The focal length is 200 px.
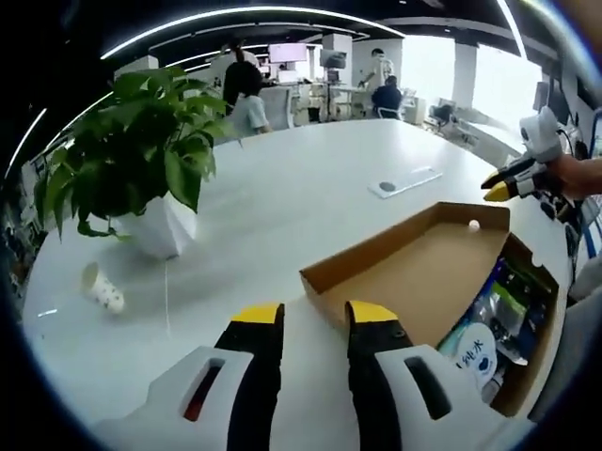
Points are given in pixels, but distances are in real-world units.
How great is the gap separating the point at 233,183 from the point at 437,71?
558.2cm

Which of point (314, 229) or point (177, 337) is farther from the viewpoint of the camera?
point (314, 229)

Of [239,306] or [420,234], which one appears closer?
[239,306]

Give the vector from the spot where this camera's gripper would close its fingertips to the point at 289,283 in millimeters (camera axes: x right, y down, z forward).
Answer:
(-26, 40, 143)

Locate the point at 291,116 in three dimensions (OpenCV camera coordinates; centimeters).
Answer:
(-18.7, -103.3, 183.5)

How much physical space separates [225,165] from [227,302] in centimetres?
45.8

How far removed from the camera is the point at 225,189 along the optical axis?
1.516 ft

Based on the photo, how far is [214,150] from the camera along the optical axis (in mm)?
691

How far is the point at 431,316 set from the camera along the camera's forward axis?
0.483ft

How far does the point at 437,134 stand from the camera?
3404 millimetres

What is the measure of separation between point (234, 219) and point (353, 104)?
4.298 meters

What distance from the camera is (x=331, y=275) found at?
0.235m

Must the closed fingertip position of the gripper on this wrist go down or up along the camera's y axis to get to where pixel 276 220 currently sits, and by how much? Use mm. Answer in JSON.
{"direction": "up", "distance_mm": 46}

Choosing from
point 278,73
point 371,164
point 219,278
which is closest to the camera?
point 219,278

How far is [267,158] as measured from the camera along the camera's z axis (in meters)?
0.589

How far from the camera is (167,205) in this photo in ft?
0.791

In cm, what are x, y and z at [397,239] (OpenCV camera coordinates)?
(13.0, 3.1, 27.5)

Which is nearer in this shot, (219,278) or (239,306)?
(239,306)

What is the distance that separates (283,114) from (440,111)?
388.4cm

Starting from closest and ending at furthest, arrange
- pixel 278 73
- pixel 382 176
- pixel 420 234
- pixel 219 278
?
1. pixel 219 278
2. pixel 420 234
3. pixel 382 176
4. pixel 278 73

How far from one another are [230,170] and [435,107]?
489.7 cm

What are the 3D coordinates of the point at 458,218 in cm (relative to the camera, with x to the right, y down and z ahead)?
(27.1, 0.1, 29.0)

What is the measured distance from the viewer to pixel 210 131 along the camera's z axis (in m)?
0.281

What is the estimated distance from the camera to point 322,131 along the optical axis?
79.8cm

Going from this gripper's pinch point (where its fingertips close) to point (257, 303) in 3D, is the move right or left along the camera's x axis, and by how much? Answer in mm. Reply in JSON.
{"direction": "left", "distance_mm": 67}

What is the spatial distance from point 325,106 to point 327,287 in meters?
4.426

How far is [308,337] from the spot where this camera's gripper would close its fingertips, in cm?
12.3
